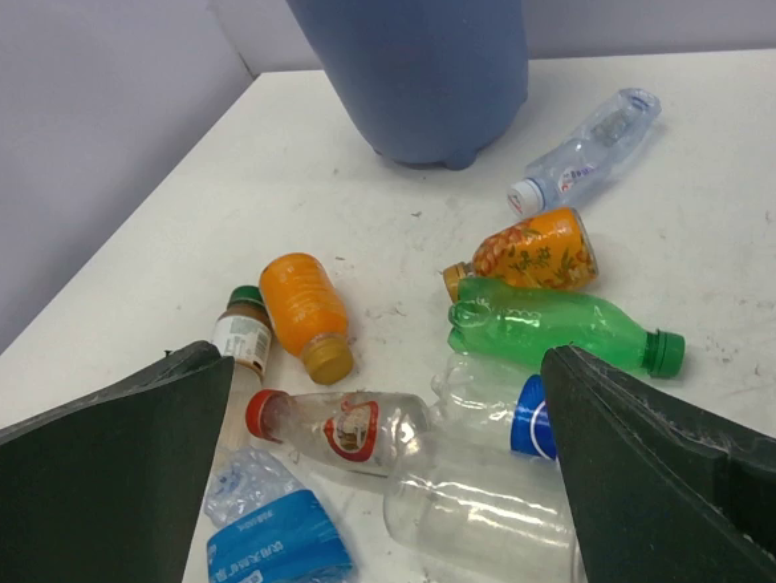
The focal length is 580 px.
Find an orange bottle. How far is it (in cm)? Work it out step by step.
Position in the image: (299, 294)
Endpoints: (278, 257), (339, 379)
Size in pixels = sqrt((339 - 278)^2 + (379 - 257)^2) = 136 px
Real size ≈ 12.3 cm
Depth = focal length * real size / size in pixels = 580 * 12.3 / 136 = 52.5 cm
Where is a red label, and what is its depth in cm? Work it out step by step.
Position in the image: (350, 429)
Endpoints: (347, 460), (352, 405)
Size in pixels = sqrt((352 - 347)^2 + (460 - 405)^2) = 55 px
Real size ≈ 3.7 cm
Depth = focal length * real size / size in pixels = 580 * 3.7 / 55 = 39.0 cm
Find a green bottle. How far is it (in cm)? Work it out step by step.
Position in the image: (514, 323)
Endpoints: (450, 313), (683, 352)
Size in pixels = sqrt((683 - 450)^2 + (352 - 313)^2) = 236 px
Real size ≈ 15.7 cm
Depth = focal length * real size / size in pixels = 580 * 15.7 / 236 = 38.6 cm
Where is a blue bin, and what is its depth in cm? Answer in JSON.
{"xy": [413, 28], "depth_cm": 49.5}
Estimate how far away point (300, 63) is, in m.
0.927
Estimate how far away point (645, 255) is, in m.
0.470
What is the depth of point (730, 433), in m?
0.087
